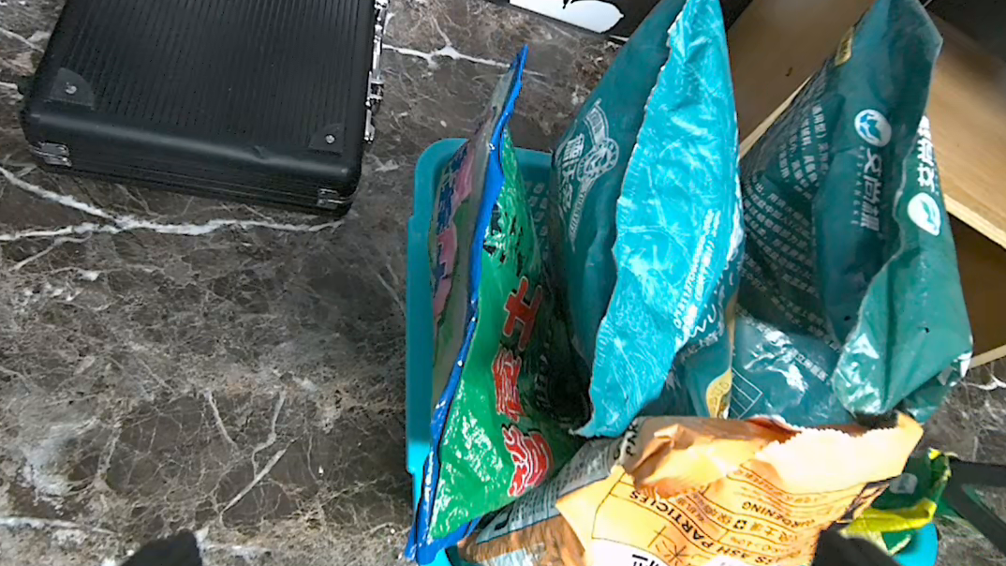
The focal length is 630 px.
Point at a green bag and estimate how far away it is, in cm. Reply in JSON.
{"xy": [854, 321], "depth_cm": 25.6}
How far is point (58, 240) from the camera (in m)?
0.394
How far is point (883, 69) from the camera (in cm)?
31.0
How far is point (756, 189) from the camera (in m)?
0.354
